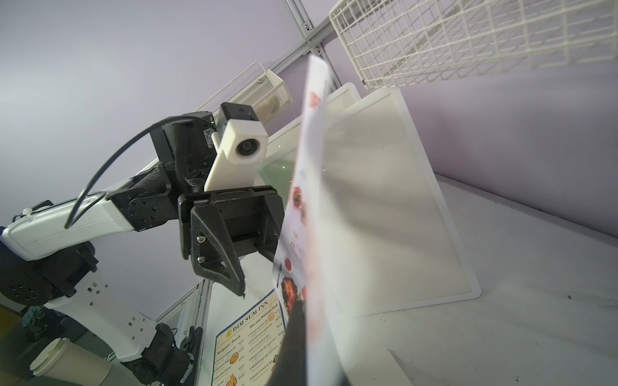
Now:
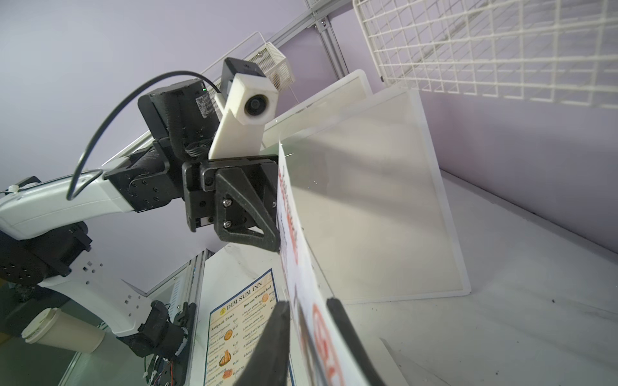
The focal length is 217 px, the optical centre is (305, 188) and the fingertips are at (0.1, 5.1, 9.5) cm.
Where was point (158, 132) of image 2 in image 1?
[164, 157]
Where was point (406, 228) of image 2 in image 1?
[408, 238]
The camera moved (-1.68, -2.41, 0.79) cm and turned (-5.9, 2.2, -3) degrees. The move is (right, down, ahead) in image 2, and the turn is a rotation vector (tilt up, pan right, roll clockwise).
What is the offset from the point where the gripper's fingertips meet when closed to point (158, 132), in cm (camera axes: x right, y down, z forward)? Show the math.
Same point in image 1: (164, 157)
Lens distortion: small
Without the rotation = (164, 157) rotated by (5.9, -2.2, 3) degrees = (151, 125)
Parallax in x = 151 - 158 = -7 px, too small to triangulate
Depth ≈ 24.6 cm
Right of the camera ≈ -16.7 cm
Down from the camera ≈ -6.0 cm
Offset = (right, down, depth) - fingertips = (-16.7, -6.0, 24.6) - (0.1, 5.1, 9.5) = (-16.8, -11.1, 15.1) cm
Between the fingers? no
